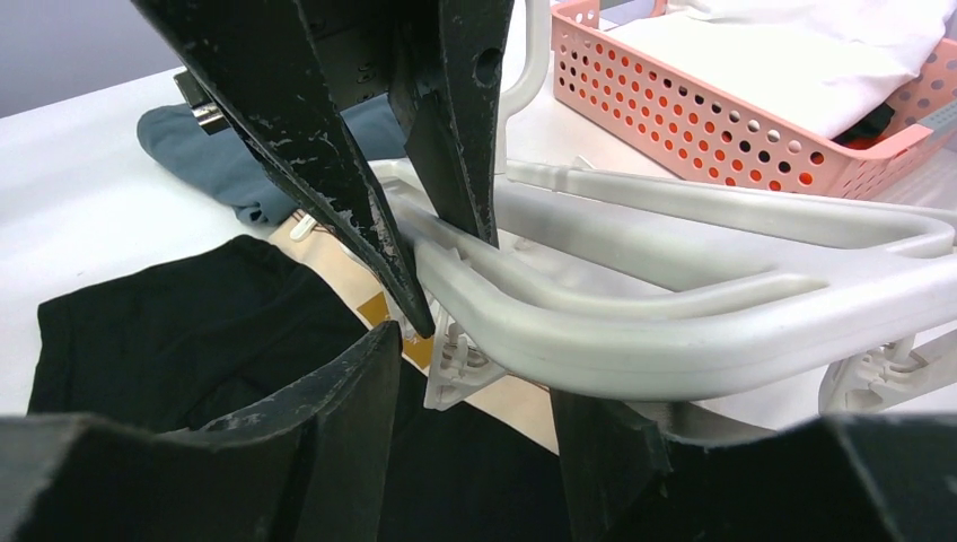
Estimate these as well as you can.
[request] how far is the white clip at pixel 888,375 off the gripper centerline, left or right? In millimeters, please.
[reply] right: 131 mm
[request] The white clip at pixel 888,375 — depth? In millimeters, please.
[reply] around 152 mm
